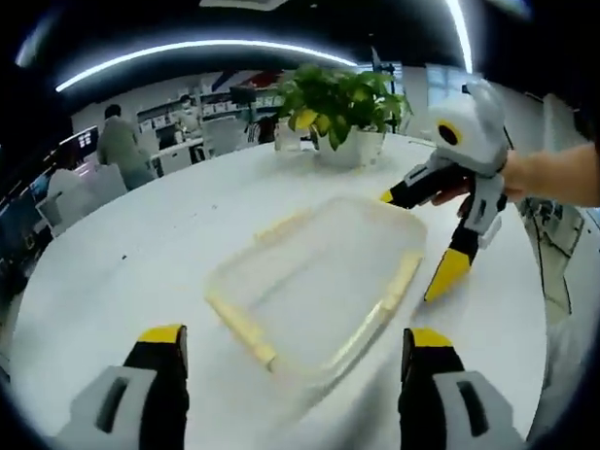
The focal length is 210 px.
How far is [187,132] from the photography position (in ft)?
12.201

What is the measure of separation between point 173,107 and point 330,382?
238.04 inches

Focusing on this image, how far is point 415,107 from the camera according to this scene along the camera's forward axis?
3.707 metres

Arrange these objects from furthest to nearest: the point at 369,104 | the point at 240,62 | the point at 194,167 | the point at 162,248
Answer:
the point at 240,62, the point at 194,167, the point at 369,104, the point at 162,248

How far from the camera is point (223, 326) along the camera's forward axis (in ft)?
0.551

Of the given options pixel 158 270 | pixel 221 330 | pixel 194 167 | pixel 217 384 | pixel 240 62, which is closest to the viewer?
pixel 217 384

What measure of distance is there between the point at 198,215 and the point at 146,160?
7.800ft

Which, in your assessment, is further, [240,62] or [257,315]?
[240,62]

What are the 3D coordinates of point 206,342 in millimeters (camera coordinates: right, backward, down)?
(-86, -151, 107)

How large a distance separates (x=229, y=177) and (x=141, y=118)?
541.3 centimetres

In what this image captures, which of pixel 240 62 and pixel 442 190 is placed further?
pixel 240 62

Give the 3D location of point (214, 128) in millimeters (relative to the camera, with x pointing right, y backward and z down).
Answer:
(-1151, -2395, -1320)

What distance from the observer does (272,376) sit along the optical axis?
126 mm

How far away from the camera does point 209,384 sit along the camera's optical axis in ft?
0.379

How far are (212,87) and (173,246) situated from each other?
609.1cm

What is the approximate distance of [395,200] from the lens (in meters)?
0.222

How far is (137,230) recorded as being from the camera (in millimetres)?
344

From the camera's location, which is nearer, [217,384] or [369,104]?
[217,384]

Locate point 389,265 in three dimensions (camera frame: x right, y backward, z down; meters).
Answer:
(0.107, -0.225, 0.048)

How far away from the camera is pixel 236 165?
2.297 feet

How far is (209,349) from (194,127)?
15.879 feet

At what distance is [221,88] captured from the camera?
4569 mm

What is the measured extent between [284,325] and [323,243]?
0.129 metres
